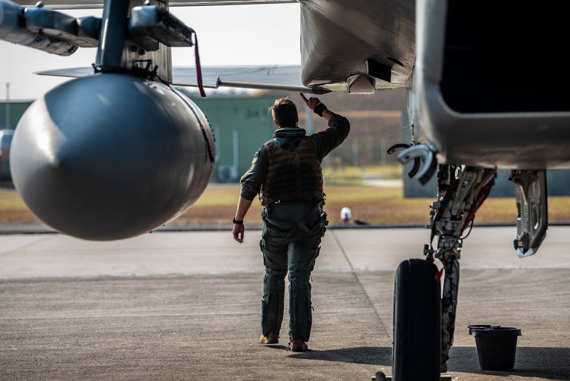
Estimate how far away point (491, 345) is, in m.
9.289
